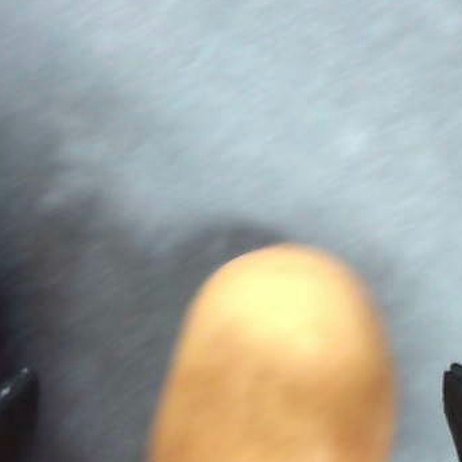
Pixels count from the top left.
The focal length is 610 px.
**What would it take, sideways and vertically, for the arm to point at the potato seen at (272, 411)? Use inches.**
The alignment correction needed for the potato seen at (272, 411) in the gripper frame is 0.3in to the right and 0.4in down.

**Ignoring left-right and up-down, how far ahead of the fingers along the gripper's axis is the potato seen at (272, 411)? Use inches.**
The remaining forward travel before the fingers are even with the potato seen at (272, 411) is 0.2in.

